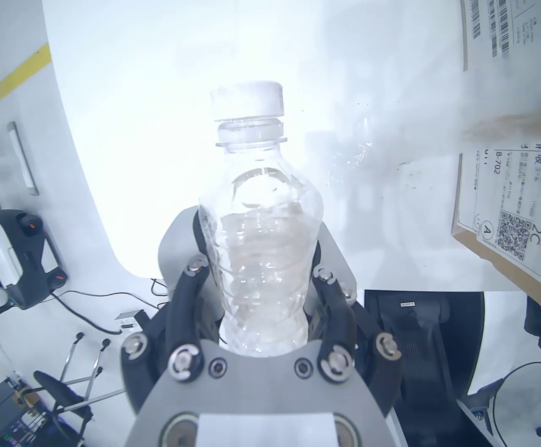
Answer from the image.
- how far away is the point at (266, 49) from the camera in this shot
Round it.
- It's about 19 centimeters away.
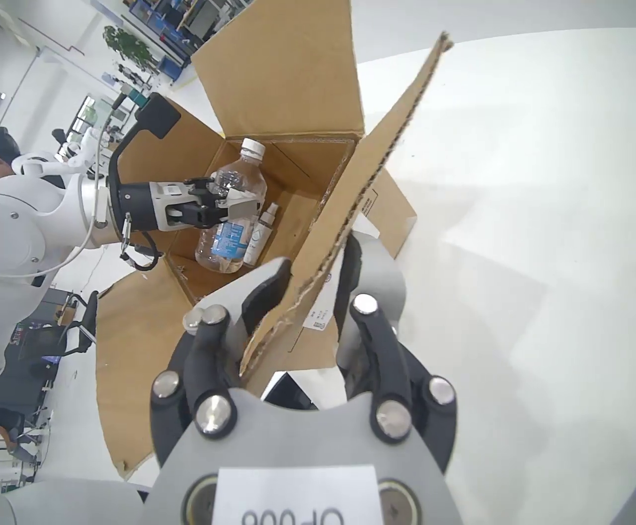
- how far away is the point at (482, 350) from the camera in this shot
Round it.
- It's about 23 centimeters away.
